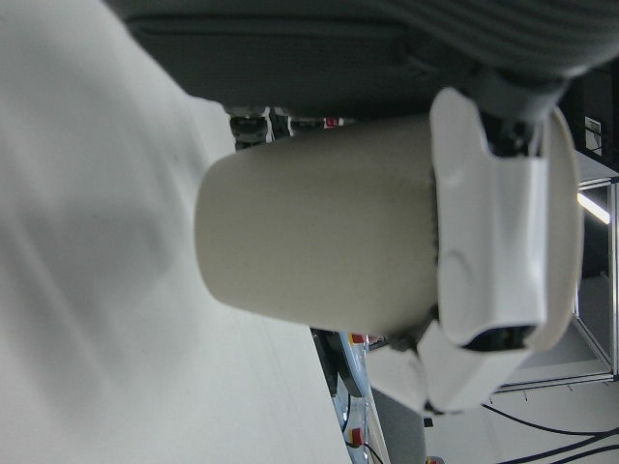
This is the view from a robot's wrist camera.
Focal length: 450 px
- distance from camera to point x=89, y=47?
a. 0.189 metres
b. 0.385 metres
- a
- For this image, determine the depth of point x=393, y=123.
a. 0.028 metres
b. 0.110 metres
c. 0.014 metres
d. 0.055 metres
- b
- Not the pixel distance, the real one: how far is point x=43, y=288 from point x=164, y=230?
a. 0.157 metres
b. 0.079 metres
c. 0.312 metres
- b
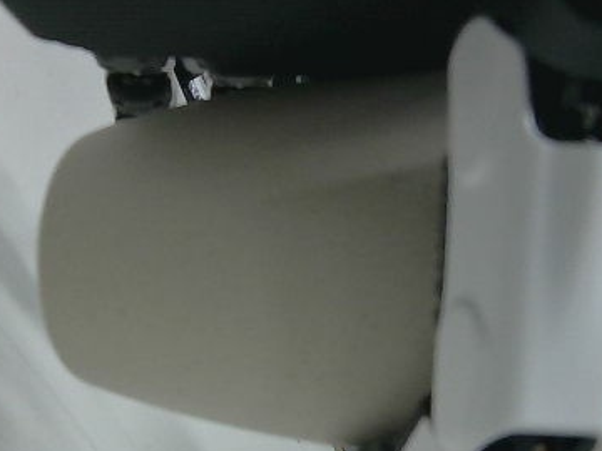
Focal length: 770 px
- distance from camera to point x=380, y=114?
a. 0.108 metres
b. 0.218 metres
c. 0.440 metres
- a
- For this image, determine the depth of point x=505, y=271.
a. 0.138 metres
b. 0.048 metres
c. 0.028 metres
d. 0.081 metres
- d
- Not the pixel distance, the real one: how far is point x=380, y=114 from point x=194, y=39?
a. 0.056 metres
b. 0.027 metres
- b
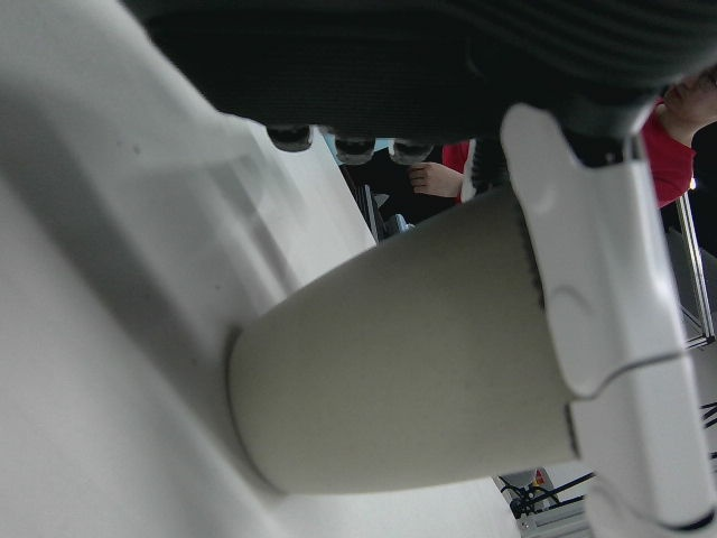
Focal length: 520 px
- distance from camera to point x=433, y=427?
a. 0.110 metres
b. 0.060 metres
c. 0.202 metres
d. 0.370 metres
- a
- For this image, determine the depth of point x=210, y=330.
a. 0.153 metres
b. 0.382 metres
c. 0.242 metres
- a
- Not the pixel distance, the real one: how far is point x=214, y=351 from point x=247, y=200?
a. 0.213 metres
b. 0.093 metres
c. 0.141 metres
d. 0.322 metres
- b
